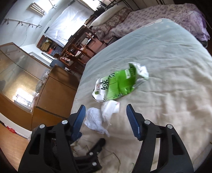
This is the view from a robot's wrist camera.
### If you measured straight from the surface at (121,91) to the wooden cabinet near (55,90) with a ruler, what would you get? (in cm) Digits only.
96.5

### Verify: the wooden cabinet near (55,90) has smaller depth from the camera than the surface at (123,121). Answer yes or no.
no

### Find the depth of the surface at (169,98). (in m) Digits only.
0.102

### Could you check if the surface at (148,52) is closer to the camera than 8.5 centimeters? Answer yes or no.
no

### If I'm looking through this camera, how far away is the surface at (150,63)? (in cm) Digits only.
15.7

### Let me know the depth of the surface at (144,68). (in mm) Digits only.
136

